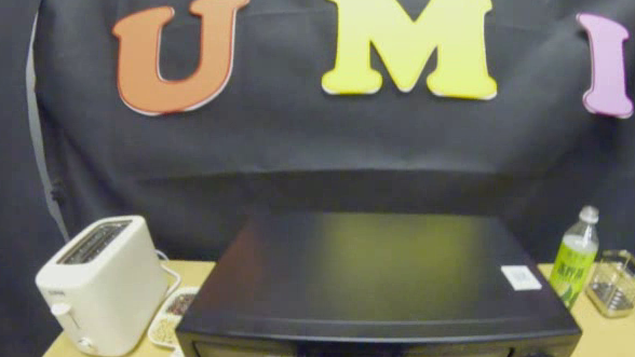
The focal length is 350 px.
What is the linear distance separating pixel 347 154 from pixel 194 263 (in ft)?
1.306

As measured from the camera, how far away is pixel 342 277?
27.8 centimetres

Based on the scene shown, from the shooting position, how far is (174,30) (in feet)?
2.143

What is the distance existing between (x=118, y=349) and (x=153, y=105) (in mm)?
545

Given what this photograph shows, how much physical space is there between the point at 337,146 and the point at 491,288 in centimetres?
47.8

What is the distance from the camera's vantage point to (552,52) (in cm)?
60.0

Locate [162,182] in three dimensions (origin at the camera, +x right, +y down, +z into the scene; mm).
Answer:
(-338, -4, 708)

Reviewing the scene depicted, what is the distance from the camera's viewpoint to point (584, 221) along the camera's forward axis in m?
0.394

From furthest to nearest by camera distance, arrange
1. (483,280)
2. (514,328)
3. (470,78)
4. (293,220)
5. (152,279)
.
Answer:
(470,78) > (152,279) > (293,220) > (483,280) > (514,328)

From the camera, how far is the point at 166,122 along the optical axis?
685mm

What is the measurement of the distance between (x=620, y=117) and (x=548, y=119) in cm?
22.8

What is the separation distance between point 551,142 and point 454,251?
52.8cm

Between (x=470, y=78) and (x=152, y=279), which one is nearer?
(x=152, y=279)

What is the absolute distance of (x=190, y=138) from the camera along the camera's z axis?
68.9 centimetres

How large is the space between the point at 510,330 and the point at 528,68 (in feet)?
2.200

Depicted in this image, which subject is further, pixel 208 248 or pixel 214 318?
pixel 208 248

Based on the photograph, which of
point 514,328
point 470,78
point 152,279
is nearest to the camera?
point 514,328

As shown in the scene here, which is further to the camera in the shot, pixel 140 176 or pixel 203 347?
pixel 140 176

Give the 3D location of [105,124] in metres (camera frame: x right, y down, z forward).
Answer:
(-0.489, -0.170, 0.683)

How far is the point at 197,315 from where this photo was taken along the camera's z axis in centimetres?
23.6

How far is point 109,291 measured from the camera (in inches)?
14.95

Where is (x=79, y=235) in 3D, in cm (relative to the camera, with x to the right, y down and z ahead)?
(-38.5, 7.6, 45.1)

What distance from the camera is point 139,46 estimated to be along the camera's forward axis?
65.5 centimetres
